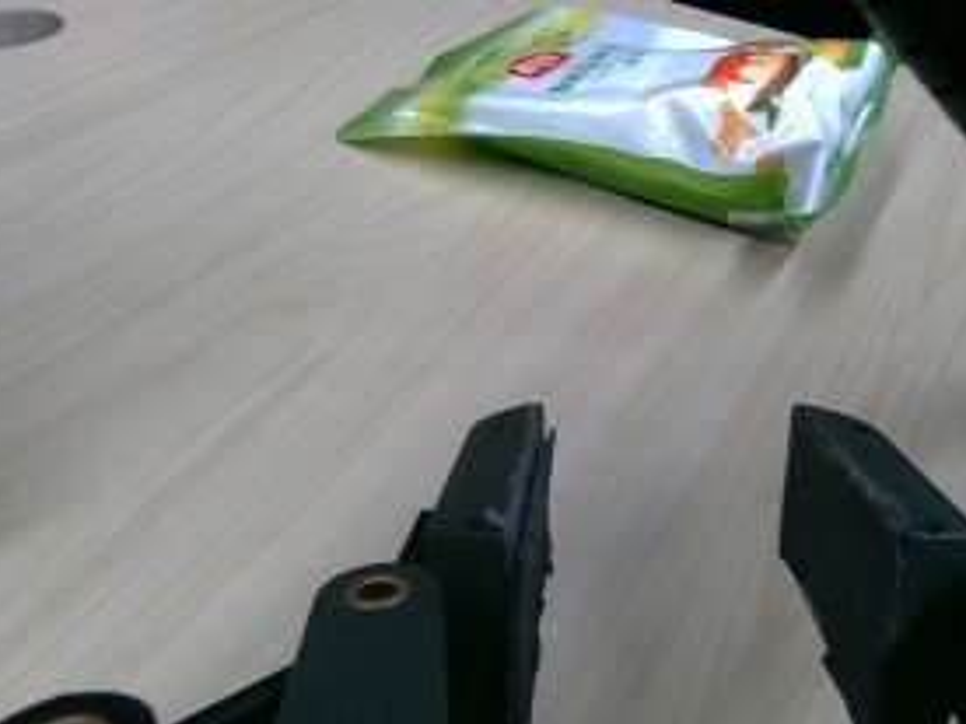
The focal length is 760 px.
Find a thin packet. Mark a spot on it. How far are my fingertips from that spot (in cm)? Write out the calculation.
Where the fingertips would meet: pixel (667, 470), depth ~ 11.4 cm
Thin packet: pixel (719, 127), depth ~ 27.7 cm
Forward = object depth - fingertip depth = 27.7 - 11.4 = 16.3 cm
Right of the fingertips ~ 3.3 cm
Down from the fingertips ~ -11.5 cm
Straight-line distance = sqrt(forward**2 + right**2 + down**2) = sqrt(16.3**2 + 3.3**2 + (-11.5)**2) = 20.2 cm
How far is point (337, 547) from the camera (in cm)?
19.2
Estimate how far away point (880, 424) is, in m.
0.231
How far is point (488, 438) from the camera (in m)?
0.097
